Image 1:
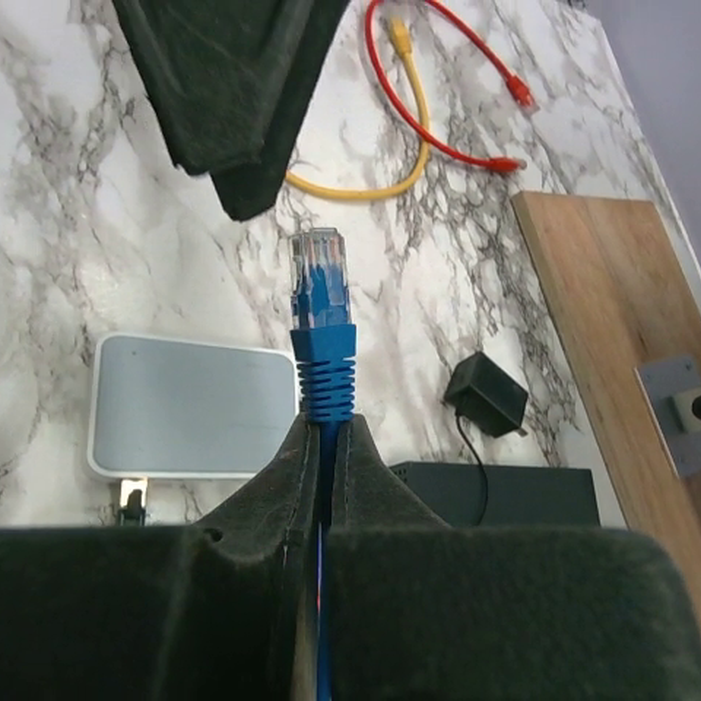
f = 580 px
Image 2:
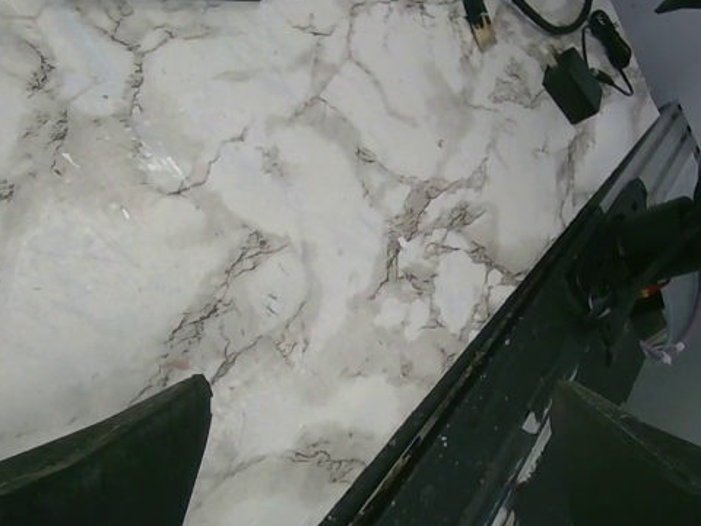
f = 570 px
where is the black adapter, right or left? right
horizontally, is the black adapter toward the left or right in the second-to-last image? right
